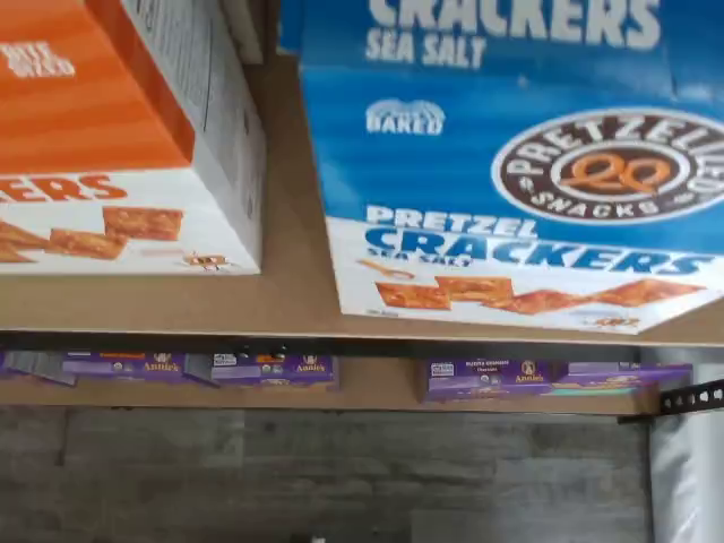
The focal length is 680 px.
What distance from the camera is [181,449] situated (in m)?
1.027

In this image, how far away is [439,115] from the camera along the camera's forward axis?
0.458 feet

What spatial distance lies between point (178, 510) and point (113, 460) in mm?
124

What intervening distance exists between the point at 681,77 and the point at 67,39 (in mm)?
122

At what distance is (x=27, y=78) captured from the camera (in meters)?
0.155

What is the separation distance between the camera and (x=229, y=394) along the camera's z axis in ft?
3.198

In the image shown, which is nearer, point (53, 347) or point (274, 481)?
point (53, 347)

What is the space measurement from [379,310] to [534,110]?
0.605 feet

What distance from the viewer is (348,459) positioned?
1.018m

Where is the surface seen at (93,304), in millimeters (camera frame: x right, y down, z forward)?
(-134, 10, 331)

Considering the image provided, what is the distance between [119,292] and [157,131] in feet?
0.552

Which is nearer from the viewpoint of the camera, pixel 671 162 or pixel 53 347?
pixel 671 162

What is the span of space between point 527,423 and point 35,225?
0.879 metres

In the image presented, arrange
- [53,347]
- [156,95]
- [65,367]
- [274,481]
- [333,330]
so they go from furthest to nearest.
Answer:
[274,481], [65,367], [53,347], [333,330], [156,95]

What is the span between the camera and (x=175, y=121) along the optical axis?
189mm

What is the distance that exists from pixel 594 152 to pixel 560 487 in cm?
93.8

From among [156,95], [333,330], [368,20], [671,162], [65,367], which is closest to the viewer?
[368,20]

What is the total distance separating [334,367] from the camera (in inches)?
32.50

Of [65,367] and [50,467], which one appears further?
[50,467]

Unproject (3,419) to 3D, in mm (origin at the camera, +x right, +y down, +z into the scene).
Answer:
(-558, 205, 1041)

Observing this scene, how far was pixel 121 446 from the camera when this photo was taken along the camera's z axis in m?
1.030

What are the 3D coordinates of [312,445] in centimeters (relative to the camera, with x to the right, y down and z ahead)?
(-8.9, 24.2, 102.4)

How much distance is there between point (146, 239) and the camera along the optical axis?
27.1 centimetres
